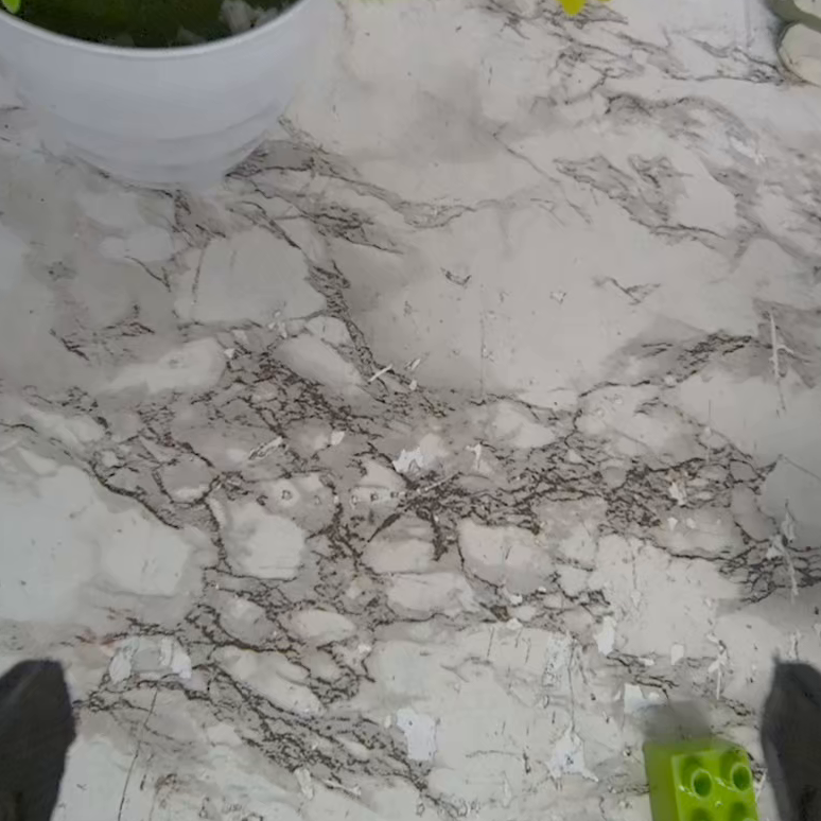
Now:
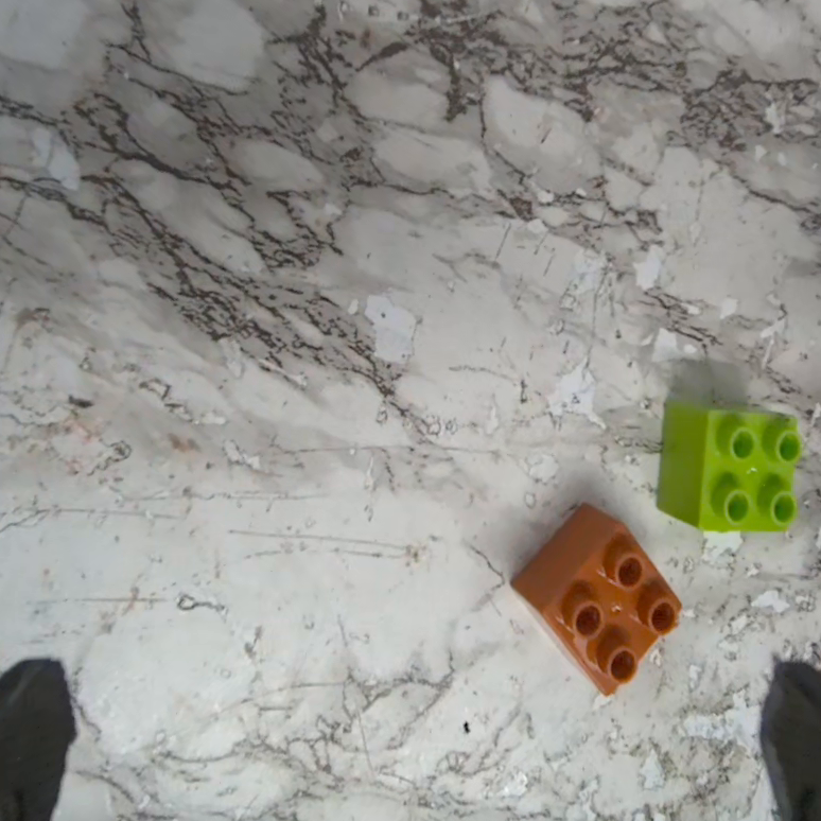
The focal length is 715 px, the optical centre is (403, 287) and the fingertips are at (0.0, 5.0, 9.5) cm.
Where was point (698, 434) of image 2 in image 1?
[668, 777]
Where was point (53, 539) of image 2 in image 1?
out of view
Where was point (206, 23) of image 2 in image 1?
[265, 536]
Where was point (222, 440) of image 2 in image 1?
out of view
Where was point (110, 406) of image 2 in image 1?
out of view
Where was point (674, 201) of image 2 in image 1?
[614, 577]
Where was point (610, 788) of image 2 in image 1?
out of view
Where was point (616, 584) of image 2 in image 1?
out of view
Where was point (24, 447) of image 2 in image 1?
out of view
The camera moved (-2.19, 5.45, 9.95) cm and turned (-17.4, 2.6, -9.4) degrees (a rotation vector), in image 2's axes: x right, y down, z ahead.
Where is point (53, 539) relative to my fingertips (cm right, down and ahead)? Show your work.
Same point in image 1: out of view, so can't triangulate
Depth ≈ 16.7 cm
Right of the camera ≈ -8.2 cm
Down from the camera ≈ 5.5 cm
From the fingertips = (right, down, depth) − fingertips = (-8.2, 5.5, 16.7) − (0.0, 5.0, 9.5) = (-8.2, 0.5, 7.2) cm
If I closed now, would that point be between the fingertips? no
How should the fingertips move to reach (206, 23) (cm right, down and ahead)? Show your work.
Same point in image 1: (265, 536)
Lens distortion: small, but non-square pixels can throw off triangulation
Depth ≈ 17.6 cm
Right of the camera ≈ -4.9 cm
Down from the camera ≈ -6.1 cm
From the fingertips = (right, down, depth) − fingertips = (-4.9, -6.1, 17.6) − (0.0, 5.0, 9.5) = (-4.9, -11.1, 8.1) cm
If I closed now, would that point be between the fingertips? no
